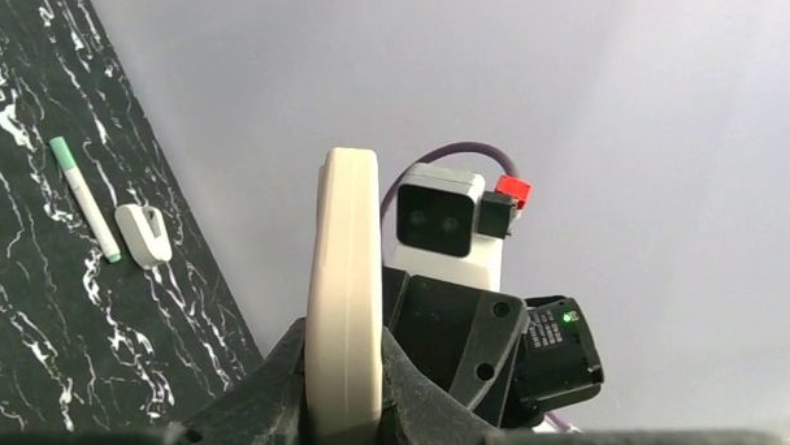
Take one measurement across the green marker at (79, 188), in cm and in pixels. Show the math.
Real size ≈ 12.3 cm
Opposite edges: (54, 138), (116, 261)
Size in pixels = √((116 - 54)² + (261 - 138)²) = 138 px
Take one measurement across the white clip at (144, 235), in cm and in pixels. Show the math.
Real size ≈ 6.5 cm
Opposite edges: (135, 204), (153, 266)
Size in pixels = √((153 - 135)² + (266 - 204)²) = 65 px
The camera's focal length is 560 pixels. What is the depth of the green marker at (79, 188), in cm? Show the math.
Depth = focal length × real size / size in pixels = 560 × 12.3 / 138 = 49.9 cm
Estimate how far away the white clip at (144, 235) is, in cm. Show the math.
Depth = focal length × real size / size in pixels = 560 × 6.5 / 65 = 56.0 cm
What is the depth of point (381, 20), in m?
0.675
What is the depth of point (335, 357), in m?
0.093
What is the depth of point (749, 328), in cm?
71.2
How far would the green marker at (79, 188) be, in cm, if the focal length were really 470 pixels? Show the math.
Depth = focal length × real size / size in pixels = 470 × 12.3 / 138 = 41.9 cm
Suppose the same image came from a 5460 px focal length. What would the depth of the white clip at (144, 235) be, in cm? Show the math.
Depth = focal length × real size / size in pixels = 5460 × 6.5 / 65 = 546.0 cm
